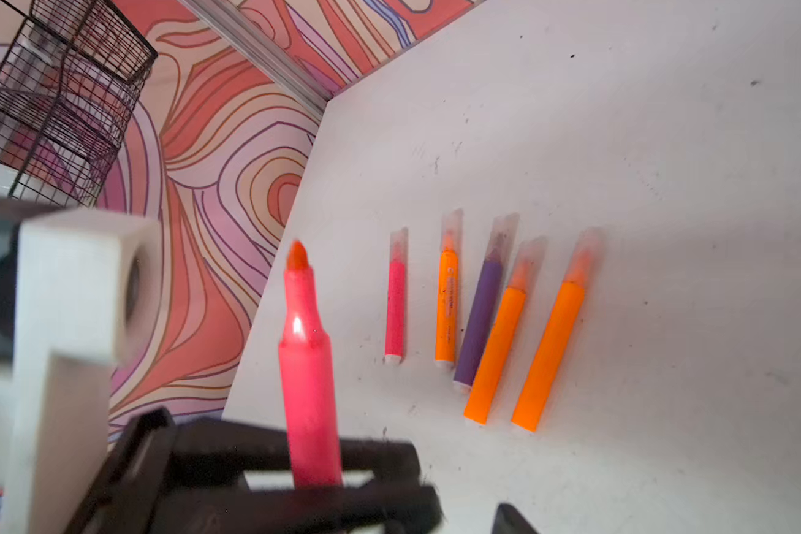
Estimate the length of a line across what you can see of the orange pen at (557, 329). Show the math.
True size ~ 13.6 cm
Opposite edges: (522, 426), (595, 228)
Size in pixels = sqrt((595 - 522)**2 + (426 - 228)**2) = 211 px
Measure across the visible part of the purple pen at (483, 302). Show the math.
True size ~ 13.9 cm
Opposite edges: (461, 391), (506, 216)
Size in pixels = sqrt((506 - 461)**2 + (391 - 216)**2) = 181 px
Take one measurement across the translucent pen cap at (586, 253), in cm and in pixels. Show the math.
True size ~ 4.1 cm
Opposite edges: (575, 283), (596, 228)
Size in pixels = sqrt((596 - 575)**2 + (283 - 228)**2) = 59 px
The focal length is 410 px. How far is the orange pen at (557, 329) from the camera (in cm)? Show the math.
Depth = focal length * true size / size in pixels = 410 * 13.6 / 211 = 26.4 cm
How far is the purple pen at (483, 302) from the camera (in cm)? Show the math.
Depth = focal length * true size / size in pixels = 410 * 13.9 / 181 = 31.5 cm
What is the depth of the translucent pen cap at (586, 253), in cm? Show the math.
Depth = focal length * true size / size in pixels = 410 * 4.1 / 59 = 28.5 cm
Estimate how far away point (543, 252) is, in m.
0.306
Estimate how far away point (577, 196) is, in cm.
30.2
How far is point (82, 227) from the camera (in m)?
0.088
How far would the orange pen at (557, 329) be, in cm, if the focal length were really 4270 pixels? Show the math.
Depth = focal length * true size / size in pixels = 4270 * 13.6 / 211 = 275.2 cm
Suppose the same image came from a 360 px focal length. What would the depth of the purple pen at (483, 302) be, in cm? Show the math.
Depth = focal length * true size / size in pixels = 360 * 13.9 / 181 = 27.6 cm
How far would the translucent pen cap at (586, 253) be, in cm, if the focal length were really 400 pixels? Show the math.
Depth = focal length * true size / size in pixels = 400 * 4.1 / 59 = 27.8 cm
